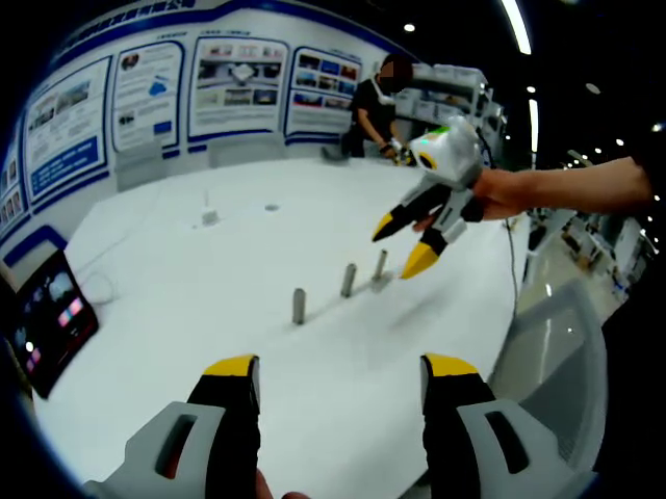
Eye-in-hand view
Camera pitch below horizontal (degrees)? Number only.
33

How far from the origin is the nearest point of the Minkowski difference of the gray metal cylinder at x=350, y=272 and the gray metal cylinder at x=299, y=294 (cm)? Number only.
7.6

